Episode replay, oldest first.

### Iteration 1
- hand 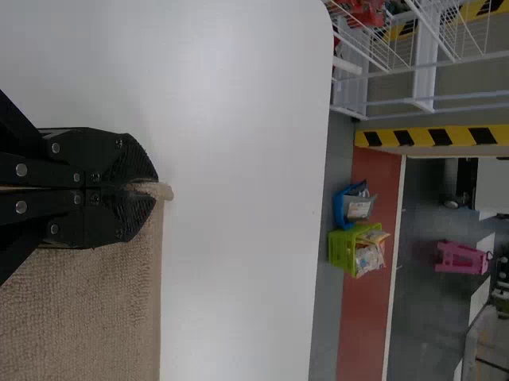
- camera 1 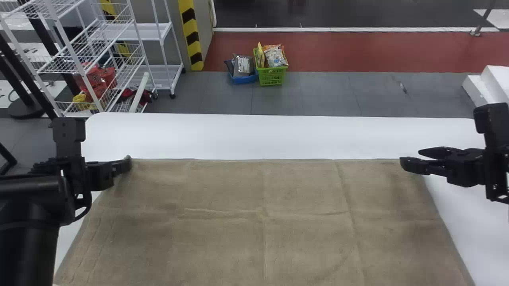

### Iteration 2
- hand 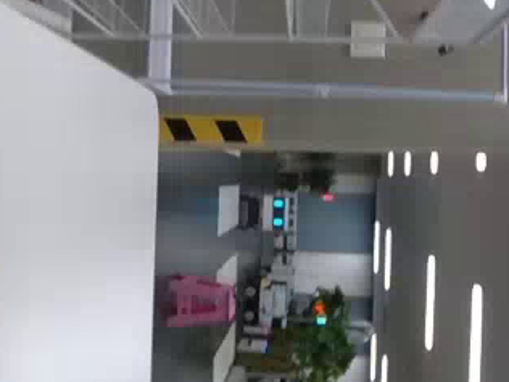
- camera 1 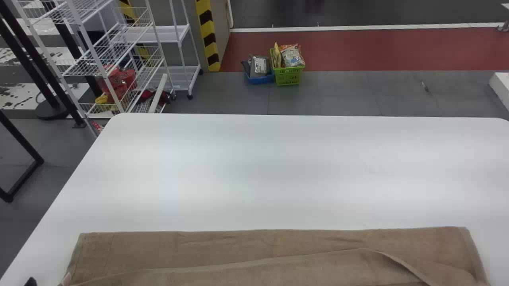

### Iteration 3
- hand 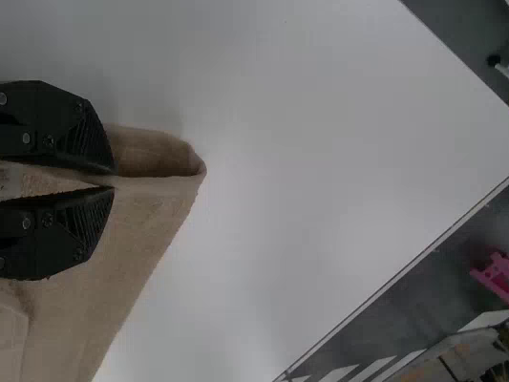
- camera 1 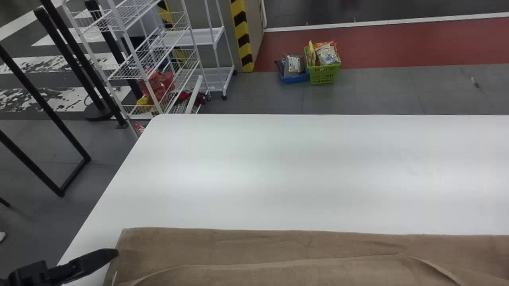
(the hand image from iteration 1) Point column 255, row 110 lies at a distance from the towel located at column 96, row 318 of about 0.2m.
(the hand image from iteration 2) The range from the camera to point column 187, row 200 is 5.1m.
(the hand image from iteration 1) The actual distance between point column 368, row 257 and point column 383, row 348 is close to 1.5m.
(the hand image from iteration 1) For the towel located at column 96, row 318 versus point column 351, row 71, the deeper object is point column 351, row 71.
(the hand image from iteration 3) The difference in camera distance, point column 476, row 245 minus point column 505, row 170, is 2.9m.
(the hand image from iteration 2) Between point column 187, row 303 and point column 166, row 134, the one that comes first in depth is point column 166, row 134.
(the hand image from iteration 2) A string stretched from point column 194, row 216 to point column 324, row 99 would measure 3.3m.
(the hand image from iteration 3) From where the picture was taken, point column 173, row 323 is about 0.4m away.
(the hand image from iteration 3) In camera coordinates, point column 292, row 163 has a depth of 0.3m.
